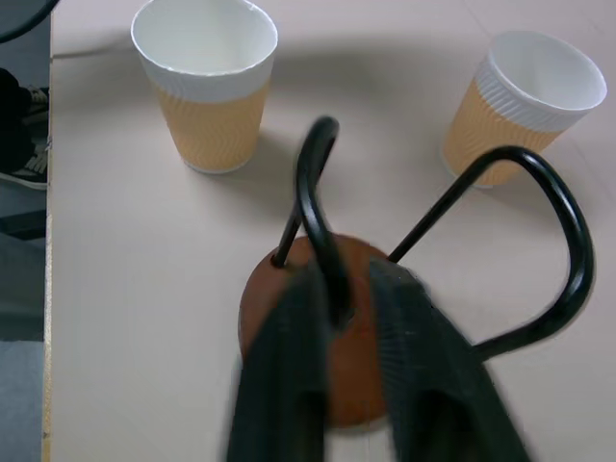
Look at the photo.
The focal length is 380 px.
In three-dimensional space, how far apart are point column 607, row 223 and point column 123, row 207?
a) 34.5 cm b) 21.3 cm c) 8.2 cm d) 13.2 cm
a)

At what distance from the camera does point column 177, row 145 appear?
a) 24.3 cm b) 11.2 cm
a)

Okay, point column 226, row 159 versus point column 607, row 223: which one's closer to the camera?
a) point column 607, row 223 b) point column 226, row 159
b)

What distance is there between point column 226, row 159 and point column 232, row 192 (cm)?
2.2 cm.

